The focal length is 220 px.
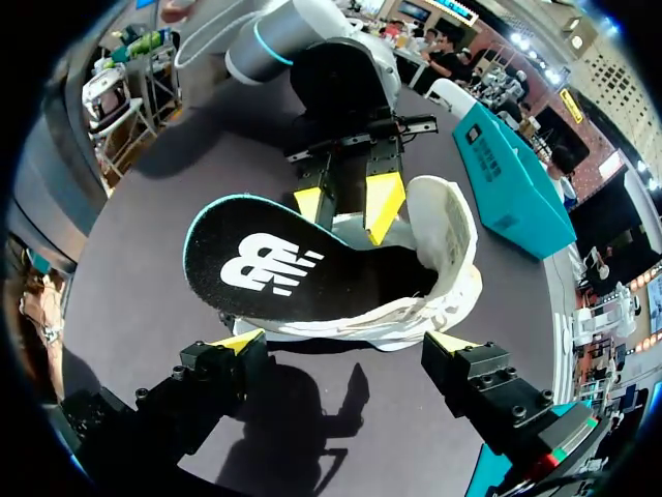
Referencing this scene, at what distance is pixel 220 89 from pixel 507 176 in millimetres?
639

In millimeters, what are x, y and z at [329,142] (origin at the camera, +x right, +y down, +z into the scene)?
(-14, -93, 164)

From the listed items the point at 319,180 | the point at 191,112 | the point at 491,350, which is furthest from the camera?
the point at 191,112

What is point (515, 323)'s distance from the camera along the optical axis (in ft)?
1.001

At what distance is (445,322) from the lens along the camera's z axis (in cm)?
19.9

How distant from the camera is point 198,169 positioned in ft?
0.772

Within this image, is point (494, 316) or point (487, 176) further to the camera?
point (487, 176)

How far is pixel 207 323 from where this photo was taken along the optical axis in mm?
175

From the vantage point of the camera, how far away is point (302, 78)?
12.4 cm

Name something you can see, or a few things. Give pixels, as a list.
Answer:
- shoe (444, 249)

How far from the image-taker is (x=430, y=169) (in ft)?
1.289

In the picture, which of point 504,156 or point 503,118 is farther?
point 503,118

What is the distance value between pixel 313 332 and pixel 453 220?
106 mm

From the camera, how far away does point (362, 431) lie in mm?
174

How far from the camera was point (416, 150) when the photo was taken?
40.6 cm

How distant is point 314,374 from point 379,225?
157 mm

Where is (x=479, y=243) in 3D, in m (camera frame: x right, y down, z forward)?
(0.247, -0.020, 0.349)

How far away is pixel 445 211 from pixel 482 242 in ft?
1.015
